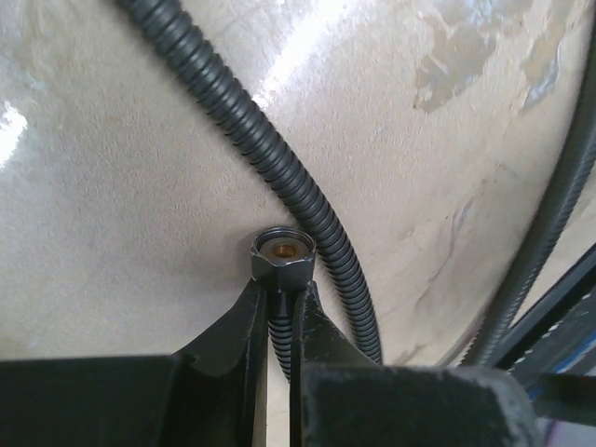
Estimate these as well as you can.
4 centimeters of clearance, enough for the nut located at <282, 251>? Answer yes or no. yes
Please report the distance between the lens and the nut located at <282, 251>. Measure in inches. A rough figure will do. 5 inches
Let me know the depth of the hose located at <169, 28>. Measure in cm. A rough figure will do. 9 centimeters
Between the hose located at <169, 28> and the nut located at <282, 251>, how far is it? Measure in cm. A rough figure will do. 8 centimeters
